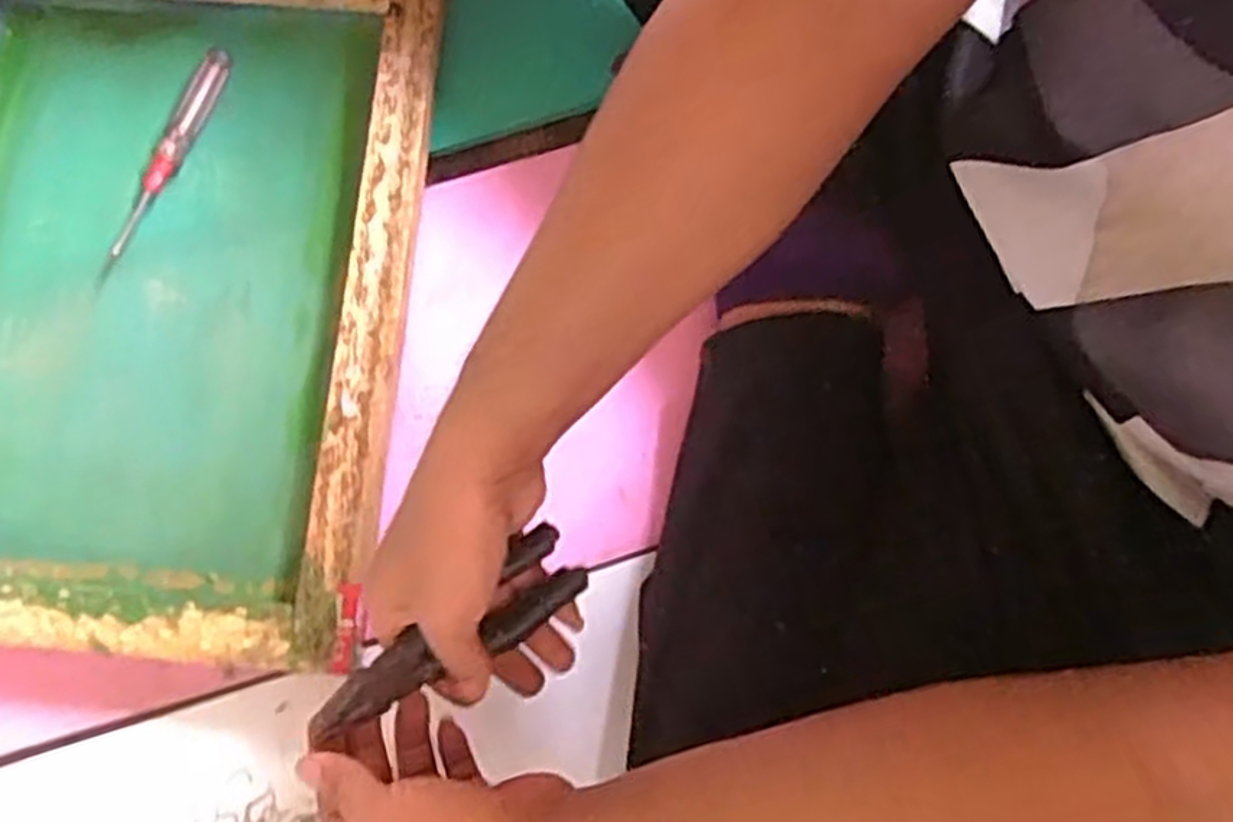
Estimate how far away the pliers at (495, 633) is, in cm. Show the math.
Edge pixels: (307, 742), (557, 536)
Actual span across the view ≈ 15.8 cm
Apparent span = √((557 - 307)² + (742 - 536)²) = 324 px
Focal length ≈ 990 px
Depth = focal length · actual span / apparent span = 990 · 15.8 / 324 = 48.3 cm
